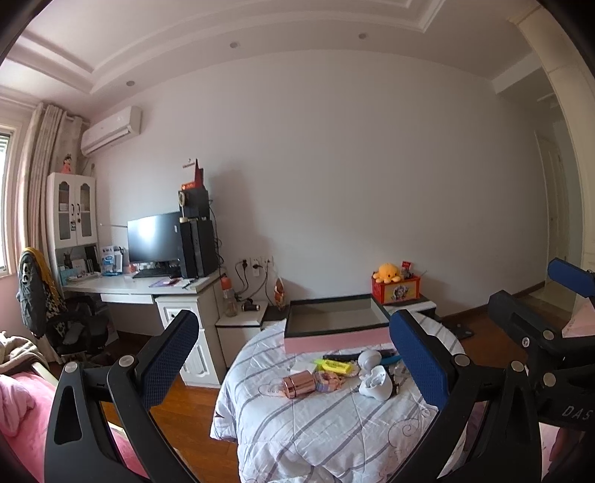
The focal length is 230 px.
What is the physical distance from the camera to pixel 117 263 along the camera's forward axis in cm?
162.1

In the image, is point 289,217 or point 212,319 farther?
point 289,217

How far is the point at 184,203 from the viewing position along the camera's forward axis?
132.5 cm

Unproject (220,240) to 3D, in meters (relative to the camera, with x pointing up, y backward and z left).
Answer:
(0.009, -1.641, 0.565)

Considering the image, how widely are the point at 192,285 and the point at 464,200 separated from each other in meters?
2.17

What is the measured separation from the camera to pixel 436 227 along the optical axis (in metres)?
1.62

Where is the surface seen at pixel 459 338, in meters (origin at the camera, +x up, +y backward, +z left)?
(-0.754, -1.351, -1.274)

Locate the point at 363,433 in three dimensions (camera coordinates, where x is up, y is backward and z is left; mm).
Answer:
(-286, -245, -101)

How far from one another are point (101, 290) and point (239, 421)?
148.7cm

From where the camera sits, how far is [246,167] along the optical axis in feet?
5.27

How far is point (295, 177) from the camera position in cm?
160.9

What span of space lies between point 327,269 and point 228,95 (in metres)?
1.61

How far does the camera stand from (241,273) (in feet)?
5.39

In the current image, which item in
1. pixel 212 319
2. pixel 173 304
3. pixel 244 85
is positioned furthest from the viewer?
pixel 244 85

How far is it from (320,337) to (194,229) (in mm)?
1090

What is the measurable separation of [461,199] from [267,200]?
163.5 cm

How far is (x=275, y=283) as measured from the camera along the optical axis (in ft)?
5.42

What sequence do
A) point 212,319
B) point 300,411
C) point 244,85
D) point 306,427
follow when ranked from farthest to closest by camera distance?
point 244,85, point 212,319, point 300,411, point 306,427

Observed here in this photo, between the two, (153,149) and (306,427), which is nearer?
(306,427)

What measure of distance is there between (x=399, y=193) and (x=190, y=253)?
1.52 metres

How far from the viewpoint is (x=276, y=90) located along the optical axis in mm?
1566

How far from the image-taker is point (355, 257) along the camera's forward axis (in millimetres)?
1640

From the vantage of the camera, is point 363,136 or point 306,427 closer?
point 306,427
